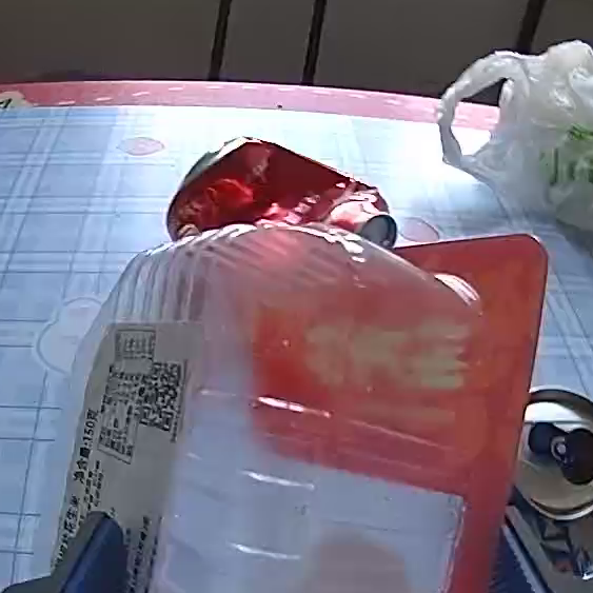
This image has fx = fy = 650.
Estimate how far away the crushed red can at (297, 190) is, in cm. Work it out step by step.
True size ≈ 9.5 cm
Endpoints: (179, 186), (379, 194)
Size in the image = √((379 - 179)² + (194 - 186)²) = 200 px
Depth = focal length × true size / size in the image = 650 × 9.5 / 200 = 30.9 cm
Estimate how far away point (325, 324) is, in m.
0.111
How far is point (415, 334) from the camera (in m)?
0.113
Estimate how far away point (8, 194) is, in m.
0.349
